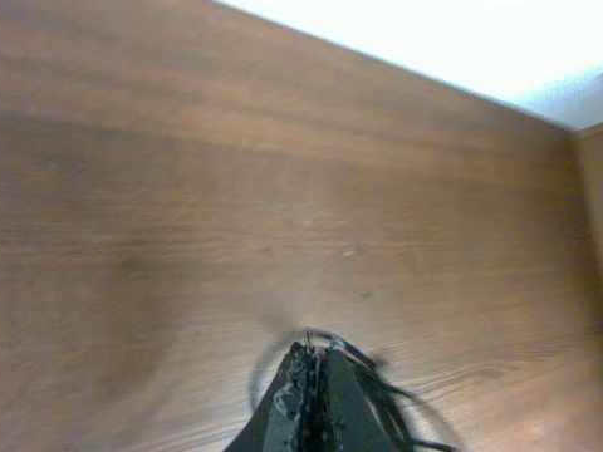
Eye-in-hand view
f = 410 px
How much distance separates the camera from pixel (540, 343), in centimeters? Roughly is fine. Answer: Approximately 61 centimetres.
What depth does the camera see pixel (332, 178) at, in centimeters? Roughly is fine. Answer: Approximately 43 centimetres.
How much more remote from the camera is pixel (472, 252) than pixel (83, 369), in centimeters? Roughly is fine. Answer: Approximately 27 centimetres.
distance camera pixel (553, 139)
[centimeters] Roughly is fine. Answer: Approximately 76 centimetres.
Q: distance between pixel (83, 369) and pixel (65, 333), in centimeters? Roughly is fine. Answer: Approximately 3 centimetres.
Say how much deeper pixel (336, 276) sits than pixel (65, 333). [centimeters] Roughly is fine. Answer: Approximately 13 centimetres.
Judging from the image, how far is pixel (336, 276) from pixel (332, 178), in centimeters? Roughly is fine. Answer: Approximately 10 centimetres.
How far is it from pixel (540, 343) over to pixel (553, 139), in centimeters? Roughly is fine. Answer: Approximately 40 centimetres.
